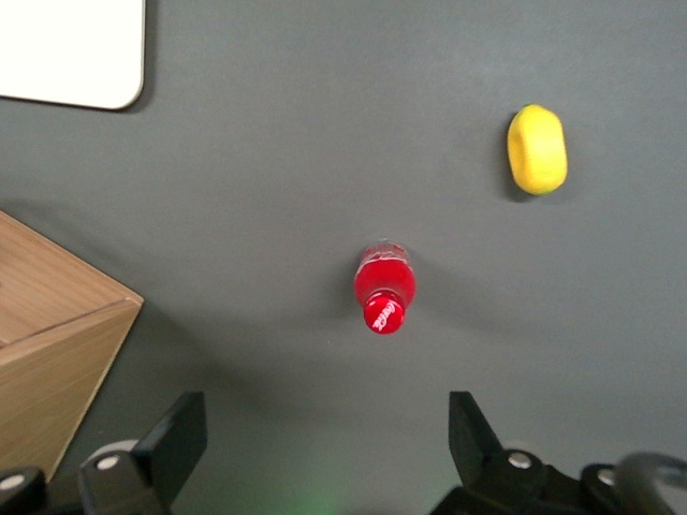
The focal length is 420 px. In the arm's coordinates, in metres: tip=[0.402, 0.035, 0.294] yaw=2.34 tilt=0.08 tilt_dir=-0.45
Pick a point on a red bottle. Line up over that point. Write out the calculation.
Red bottle: pixel (384, 278)
Going straight down, the gripper lands at: (354, 290)
Gap right in the image ≈ 0.024 m
Gap up in the image ≈ 0.012 m
Image right, in the arm's axes = (cos(yaw), sin(yaw)) = (cos(2.34), sin(2.34)) = (-0.696, 0.718)
Image up, in the arm's axes = (-sin(yaw), cos(yaw)) = (-0.718, -0.696)
Move = gap right * image right + gap up * image up = 0.024 * (-0.696, 0.718) + 0.012 * (-0.718, -0.696) = (-0.025, 0.009) m
New position = tip + move = (0.402, 0.035) + (-0.025, 0.009) = (0.377, 0.044) m
Length of the move = sqrt((-0.025)^2 + 0.009^2) = 0.027 m
Already lined up (within 0.02 m)? 0.027 >= 0.02, so no
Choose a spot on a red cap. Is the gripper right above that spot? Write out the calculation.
Red cap: pixel (382, 310)
Going straight down, the gripper lands at: (354, 290)
Gap right in the image ≈ 0.023 m
Gap up in the image ≈ 0.000 m
Image right, in the arm's axes = (cos(yaw), sin(yaw)) = (cos(2.34), sin(2.34)) = (-0.696, 0.718)
Image up, in the arm's axes = (-sin(yaw), cos(yaw)) = (-0.718, -0.696)
Move = gap right * image right + gap up * image up = 0.023 * (-0.696, 0.718) + 0.000 * (-0.718, -0.696) = (-0.016, 0.017) m
New position = tip + move = (0.402, 0.035) + (-0.016, 0.017) = (0.386, 0.052) m
Length of the move = sqrt((-0.016)^2 + 0.017^2) = 0.023 m
Lined up (within 0.02 m)? 0.023 >= 0.02, so no
